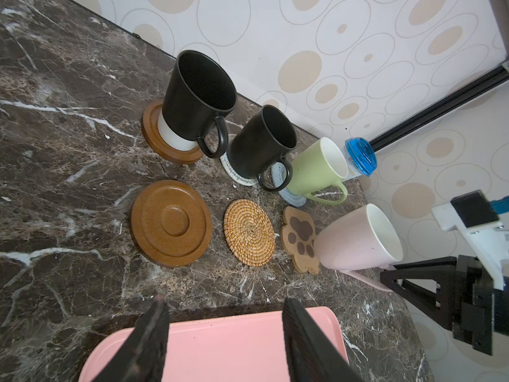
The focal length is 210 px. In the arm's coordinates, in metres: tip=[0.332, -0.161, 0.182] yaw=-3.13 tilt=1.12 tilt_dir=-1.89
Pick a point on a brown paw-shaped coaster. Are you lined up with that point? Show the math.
Brown paw-shaped coaster: pixel (299, 235)
Spot straight below the gripper: (127, 325)
Error right in the image ≈ 0.284 m
Error up in the image ≈ 0.142 m
Image right, in the arm's axes = (cos(yaw), sin(yaw)) = (cos(-3.13), sin(-3.13)) = (-1.000, -0.012)
Image up, in the arm's axes = (-sin(yaw), cos(yaw)) = (0.012, -1.000)
Move = error right * image right + error up * image up = 0.284 * (-1.000, -0.012) + 0.142 * (0.012, -1.000) = (-0.282, -0.145) m
Goal = tip + move = (0.332, -0.161) + (-0.282, -0.145) = (0.050, -0.306) m
Distance to move = sqrt((-0.282)^2 + (-0.145)^2) = 0.317 m
Lined up (within 0.02 m)? 0.317 >= 0.02, so no
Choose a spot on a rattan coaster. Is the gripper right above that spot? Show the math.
Rattan coaster: pixel (248, 227)
Spot straight below the gripper: (127, 325)
Error right in the image ≈ 0.160 m
Error up in the image ≈ 0.131 m
Image right, in the arm's axes = (cos(yaw), sin(yaw)) = (cos(-3.13), sin(-3.13)) = (-1.000, -0.012)
Image up, in the arm's axes = (-sin(yaw), cos(yaw)) = (0.012, -1.000)
Move = error right * image right + error up * image up = 0.160 * (-1.000, -0.012) + 0.131 * (0.012, -1.000) = (-0.158, -0.133) m
Goal = tip + move = (0.332, -0.161) + (-0.158, -0.133) = (0.174, -0.294) m
Distance to move = sqrt((-0.158)^2 + (-0.133)^2) = 0.207 m
Lined up (within 0.02 m)? 0.207 >= 0.02, so no
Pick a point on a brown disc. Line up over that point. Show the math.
Brown disc: pixel (169, 216)
Spot straight below the gripper: (127, 325)
Error right in the image ≈ 0.026 m
Error up in the image ≈ 0.115 m
Image right, in the arm's axes = (cos(yaw), sin(yaw)) = (cos(-3.13), sin(-3.13)) = (-1.000, -0.012)
Image up, in the arm's axes = (-sin(yaw), cos(yaw)) = (0.012, -1.000)
Move = error right * image right + error up * image up = 0.026 * (-1.000, -0.012) + 0.115 * (0.012, -1.000) = (-0.025, -0.115) m
Goal = tip + move = (0.332, -0.161) + (-0.025, -0.115) = (0.307, -0.276) m
Distance to move = sqrt((-0.025)^2 + (-0.115)^2) = 0.118 m
Lined up already (within 0.02 m)? 0.118 >= 0.02, so no
